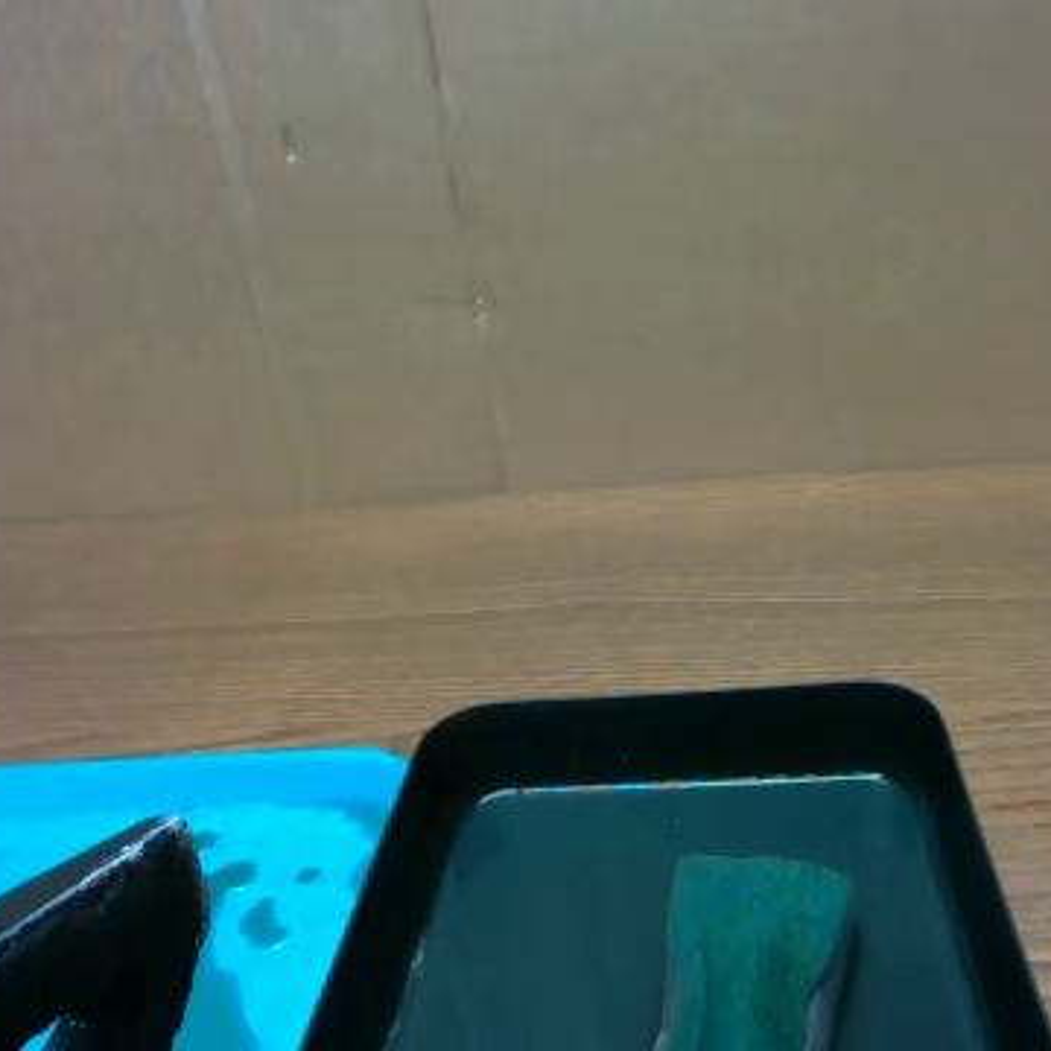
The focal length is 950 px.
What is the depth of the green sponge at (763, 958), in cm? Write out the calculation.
Physical size ≈ 5.4 cm
Edge pixels: (668, 949), (845, 967)
Size in the image = √((845 − 668)² + (967 − 949)²) = 178 px
Depth = focal length × physical size / size in the image = 950 × 5.4 / 178 = 28.8 cm
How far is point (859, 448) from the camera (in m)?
0.627
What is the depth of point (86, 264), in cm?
61.2
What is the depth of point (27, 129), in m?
0.579
